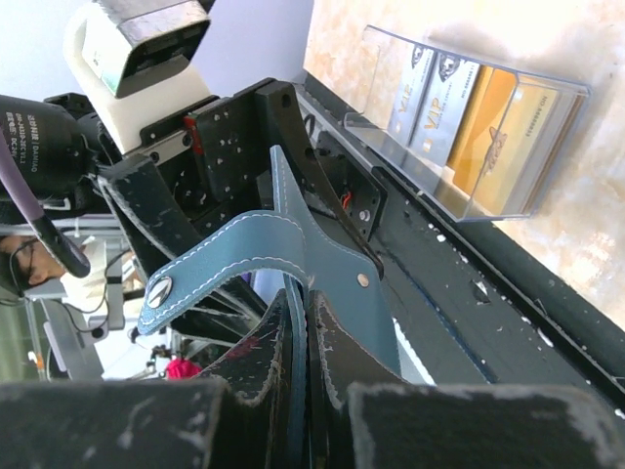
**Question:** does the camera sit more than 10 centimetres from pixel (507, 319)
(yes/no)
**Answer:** Yes.

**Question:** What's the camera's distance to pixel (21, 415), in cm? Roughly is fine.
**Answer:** 3

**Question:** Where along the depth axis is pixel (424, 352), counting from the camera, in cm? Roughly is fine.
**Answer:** 40

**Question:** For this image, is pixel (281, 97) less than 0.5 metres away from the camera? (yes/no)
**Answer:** Yes.

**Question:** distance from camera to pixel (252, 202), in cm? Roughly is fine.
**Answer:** 25

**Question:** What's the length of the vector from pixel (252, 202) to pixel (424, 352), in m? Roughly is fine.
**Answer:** 0.24

